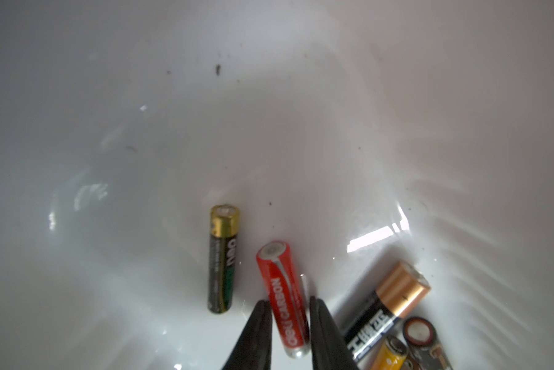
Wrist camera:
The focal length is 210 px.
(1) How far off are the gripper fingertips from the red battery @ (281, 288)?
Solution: That's about 1.9 centimeters.
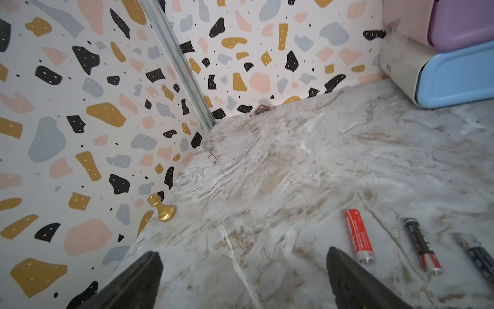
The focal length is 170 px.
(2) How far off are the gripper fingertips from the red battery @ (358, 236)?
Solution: That's about 12.7 centimeters.
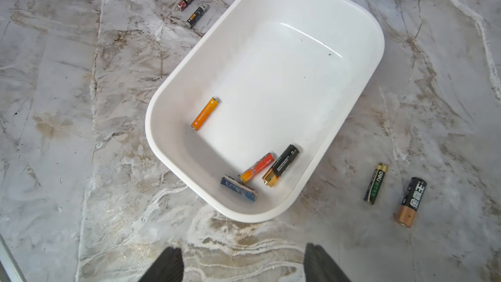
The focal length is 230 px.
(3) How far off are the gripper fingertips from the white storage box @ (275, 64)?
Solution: That's about 24.9 centimeters.
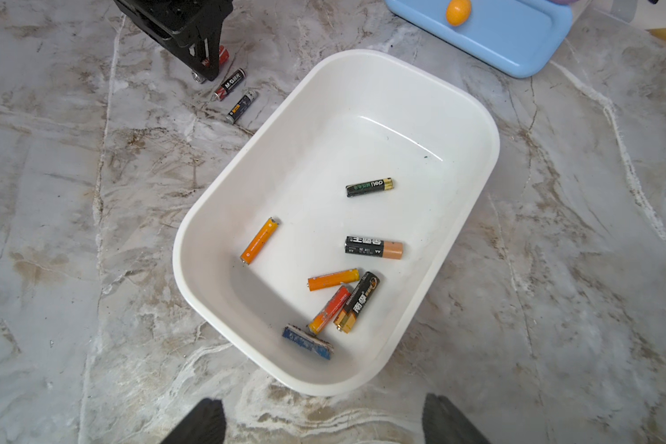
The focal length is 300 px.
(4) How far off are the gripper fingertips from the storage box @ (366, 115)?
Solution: That's about 27.9 centimeters.
